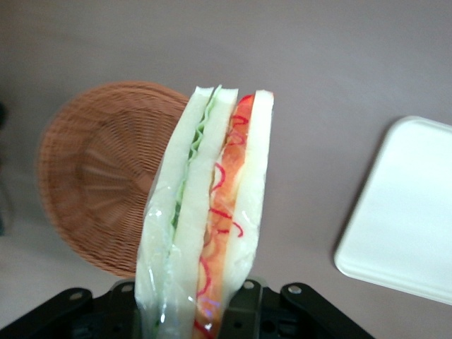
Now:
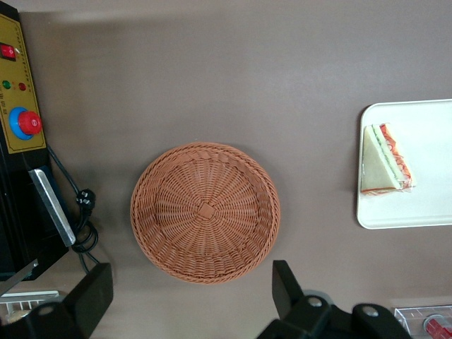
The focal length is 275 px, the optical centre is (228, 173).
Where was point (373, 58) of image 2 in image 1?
[439, 53]
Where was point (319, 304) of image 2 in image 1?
on the gripper
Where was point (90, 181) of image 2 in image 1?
[4, 91]
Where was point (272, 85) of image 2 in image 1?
[288, 43]
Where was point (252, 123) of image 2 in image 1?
[244, 88]
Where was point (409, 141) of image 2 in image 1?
[438, 183]
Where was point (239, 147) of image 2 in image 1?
hidden
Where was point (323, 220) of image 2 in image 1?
[293, 245]
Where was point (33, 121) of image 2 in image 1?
out of view
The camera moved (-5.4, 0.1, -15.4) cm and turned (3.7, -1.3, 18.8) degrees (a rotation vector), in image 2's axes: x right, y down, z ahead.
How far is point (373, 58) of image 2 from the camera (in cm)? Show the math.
Match in image 1: (439, 53)
Lens distortion: small
With the camera's turn undone = (439, 53) rotated by (-3.7, 1.3, -18.8) degrees = (395, 11)
Parallax in y = 11 - 58 = -47 px
Pixels from centre = 11 - 173 = -162 px
Depth = (focal length × move down - pixels from centre × move ahead) / parallax = (275 × 0.1 - (-162) × (-15.4)) / (-47) = (27.5 - 2494.8) / (-47) = -2467.3 / (-47) = 52.5 cm
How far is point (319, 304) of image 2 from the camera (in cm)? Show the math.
Match in image 1: it moves with the camera, so can't triangulate
Depth by eye ≈ 10.4 cm
